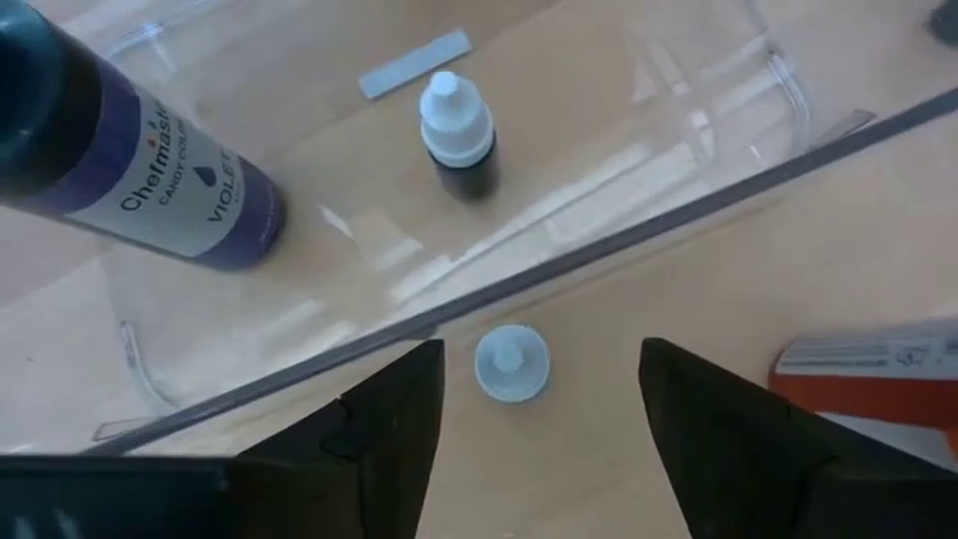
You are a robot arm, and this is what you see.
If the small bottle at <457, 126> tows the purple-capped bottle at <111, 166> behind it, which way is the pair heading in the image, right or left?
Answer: Right
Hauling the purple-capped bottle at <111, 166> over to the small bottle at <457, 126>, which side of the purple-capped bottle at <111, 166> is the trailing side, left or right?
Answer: Left
